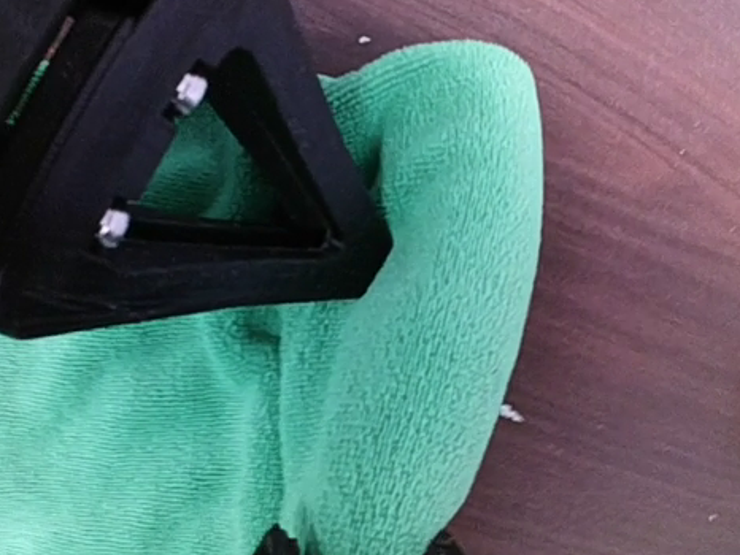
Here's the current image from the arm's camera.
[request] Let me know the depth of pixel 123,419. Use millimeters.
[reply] ~126mm.
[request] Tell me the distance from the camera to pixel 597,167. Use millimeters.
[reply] ~168mm.
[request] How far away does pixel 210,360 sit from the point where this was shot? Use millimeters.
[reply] ~133mm.
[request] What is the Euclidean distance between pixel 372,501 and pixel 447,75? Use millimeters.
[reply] ~85mm.
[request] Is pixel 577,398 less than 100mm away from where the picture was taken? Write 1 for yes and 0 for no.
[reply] 0
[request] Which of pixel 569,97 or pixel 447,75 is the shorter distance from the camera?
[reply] Pixel 447,75.
